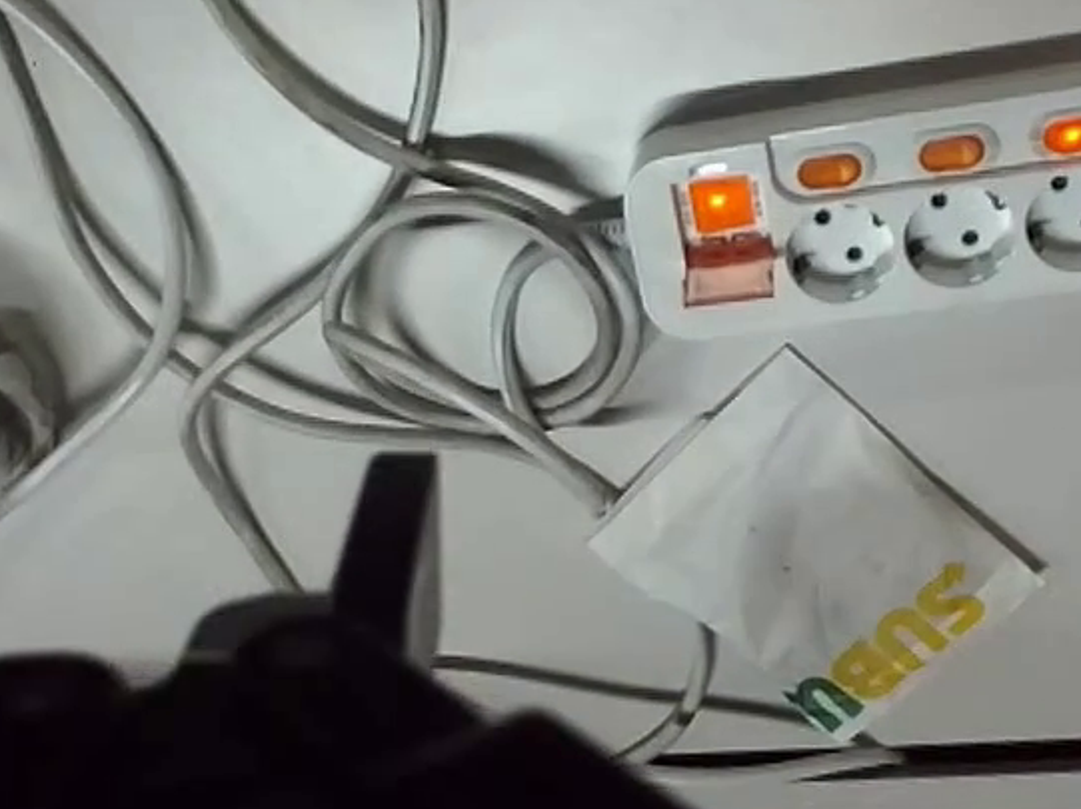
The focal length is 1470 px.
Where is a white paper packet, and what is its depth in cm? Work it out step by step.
Position in the image: (806, 524)
Edges: (677, 438), (938, 662)
Span in the image = sqrt((938 - 677)**2 + (662 - 438)**2) = 344 px
True span ~ 15.5 cm
Depth = focal length * true span / span in the image = 1470 * 15.5 / 344 = 66.2 cm
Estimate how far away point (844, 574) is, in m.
0.634
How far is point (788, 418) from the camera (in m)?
0.606
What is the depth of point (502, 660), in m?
0.689
